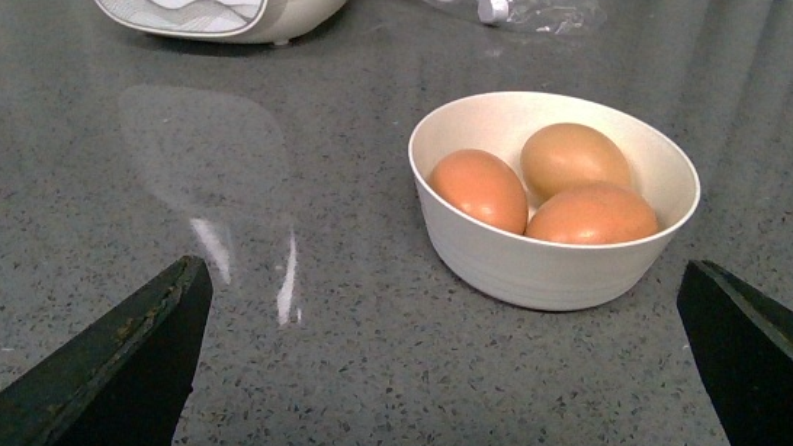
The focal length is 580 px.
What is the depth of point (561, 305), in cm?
21.8
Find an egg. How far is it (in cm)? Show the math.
Position in the image: (471, 177)
Endpoints: (438, 163), (527, 208)
Apparent size = sqrt((527 - 438)^2 + (208 - 163)^2) = 100 px
Actual size: about 4.2 cm
Depth = focal length * actual size / apparent size = 580 * 4.2 / 100 = 24.4 cm
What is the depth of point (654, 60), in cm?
46.4
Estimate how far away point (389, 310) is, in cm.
22.8
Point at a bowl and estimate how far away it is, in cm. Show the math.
Position in the image: (526, 272)
Endpoints: (420, 201), (697, 201)
Apparent size = 697 - 420 = 277 px
Actual size: about 10.5 cm
Depth = focal length * actual size / apparent size = 580 * 10.5 / 277 = 22.0 cm
